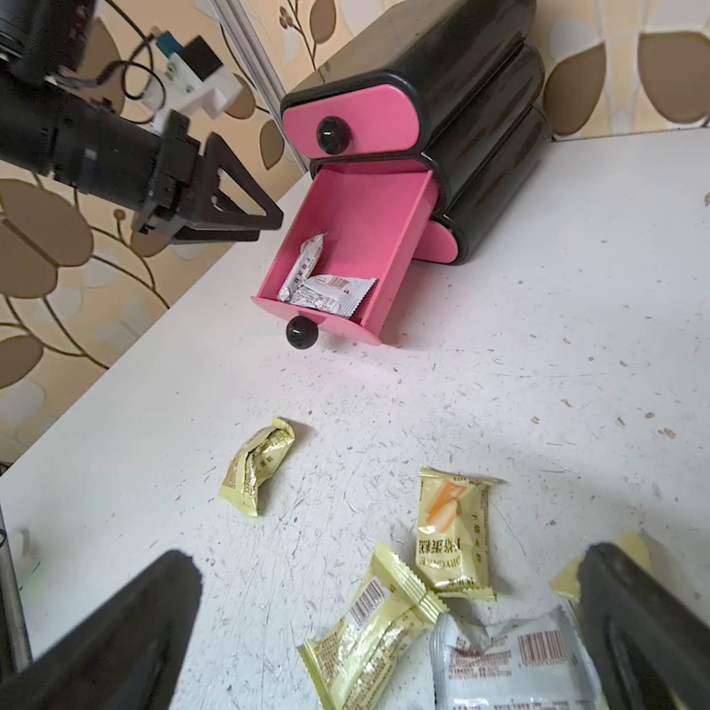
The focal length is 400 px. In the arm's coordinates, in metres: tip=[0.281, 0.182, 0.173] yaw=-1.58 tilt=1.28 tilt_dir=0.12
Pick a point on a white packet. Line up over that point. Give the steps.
White packet: pixel (527, 664)
Spot straight below the gripper: (502, 677)
Gap right in the image ≈ 0.013 m
Gap up in the image ≈ 0.005 m
Image right, in the arm's axes = (cos(yaw), sin(yaw)) = (cos(-1.58), sin(-1.58)) = (-0.009, -1.000)
Image up, in the arm's axes = (-sin(yaw), cos(yaw)) = (1.000, -0.009)
Move = gap right × image right + gap up × image up = 0.013 × (-0.009, -1.000) + 0.005 × (1.000, -0.009) = (0.005, -0.013) m
New position = tip + move = (0.281, 0.182) + (0.005, -0.013) = (0.286, 0.169) m
Distance to move = √(0.005² + (-0.013)²) = 0.014 m
Lined up before moving (within 0.02 m)? 0.014 < 0.02, so yes
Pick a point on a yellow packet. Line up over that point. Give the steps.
Yellow packet: pixel (259, 457)
Spot straight below the gripper: (502, 677)
Gap right in the image ≈ -0.173 m
Gap up in the image ≈ 0.148 m
Image right, in the arm's axes = (cos(yaw), sin(yaw)) = (cos(-1.58), sin(-1.58)) = (-0.009, -1.000)
Image up, in the arm's axes = (-sin(yaw), cos(yaw)) = (1.000, -0.009)
Move = gap right × image right + gap up × image up = -0.173 × (-0.009, -1.000) + 0.148 × (1.000, -0.009) = (0.150, 0.172) m
New position = tip + move = (0.281, 0.182) + (0.150, 0.172) = (0.431, 0.354) m
Distance to move = √(0.150² + 0.172²) = 0.228 m
Lined up before moving (within 0.02 m)? 0.228 ≥ 0.02, so no
